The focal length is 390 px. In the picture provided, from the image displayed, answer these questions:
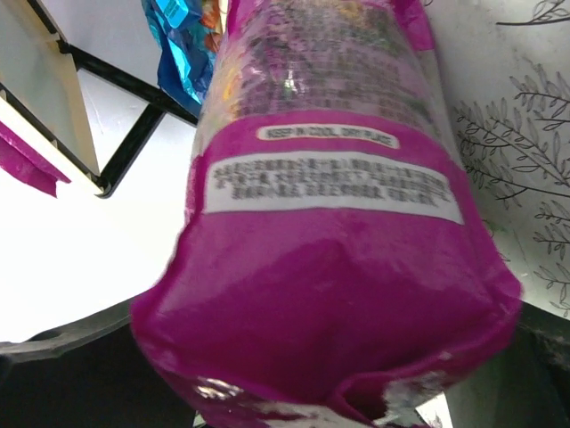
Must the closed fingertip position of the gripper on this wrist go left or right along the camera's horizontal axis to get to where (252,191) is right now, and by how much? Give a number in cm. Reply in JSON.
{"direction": "left", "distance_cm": 2.0}

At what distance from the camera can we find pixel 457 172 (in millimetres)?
83

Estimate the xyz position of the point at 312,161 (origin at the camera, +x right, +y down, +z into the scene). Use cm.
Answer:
(0.5, -1.0, 7.4)

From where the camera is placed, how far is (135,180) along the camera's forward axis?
0.553 meters

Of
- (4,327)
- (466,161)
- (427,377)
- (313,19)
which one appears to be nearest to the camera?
(427,377)

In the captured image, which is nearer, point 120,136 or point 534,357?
point 534,357

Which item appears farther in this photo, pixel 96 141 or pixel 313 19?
pixel 96 141

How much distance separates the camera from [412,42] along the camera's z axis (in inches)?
4.86

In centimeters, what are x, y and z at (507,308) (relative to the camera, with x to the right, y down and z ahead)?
(4.1, 1.8, 6.7)

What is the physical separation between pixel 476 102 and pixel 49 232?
56.6 centimetres

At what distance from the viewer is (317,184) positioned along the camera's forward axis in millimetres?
71

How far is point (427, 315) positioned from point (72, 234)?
0.570m

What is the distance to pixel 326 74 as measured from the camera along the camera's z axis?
0.298ft

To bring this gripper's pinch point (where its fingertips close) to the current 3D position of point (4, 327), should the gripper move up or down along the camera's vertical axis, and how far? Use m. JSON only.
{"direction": "down", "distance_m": 0.122}

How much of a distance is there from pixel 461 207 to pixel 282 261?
1.55 inches

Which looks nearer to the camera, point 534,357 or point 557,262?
point 534,357

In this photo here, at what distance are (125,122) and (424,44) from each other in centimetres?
51.7

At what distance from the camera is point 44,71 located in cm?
47.2

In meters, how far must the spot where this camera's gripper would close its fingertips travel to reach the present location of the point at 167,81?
0.292

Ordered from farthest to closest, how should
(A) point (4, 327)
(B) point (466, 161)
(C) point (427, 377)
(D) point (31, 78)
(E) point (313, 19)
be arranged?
(A) point (4, 327) → (D) point (31, 78) → (B) point (466, 161) → (E) point (313, 19) → (C) point (427, 377)

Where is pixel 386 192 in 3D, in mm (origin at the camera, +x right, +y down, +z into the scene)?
(19, -4, 71)

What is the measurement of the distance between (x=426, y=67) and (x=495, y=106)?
2.6cm

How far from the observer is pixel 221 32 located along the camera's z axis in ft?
1.132

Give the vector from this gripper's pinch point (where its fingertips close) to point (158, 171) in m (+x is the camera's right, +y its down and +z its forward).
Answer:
(-0.190, -0.079, 0.411)

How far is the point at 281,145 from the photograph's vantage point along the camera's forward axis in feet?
0.254

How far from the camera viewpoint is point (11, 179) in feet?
1.777

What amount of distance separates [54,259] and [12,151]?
0.168 meters
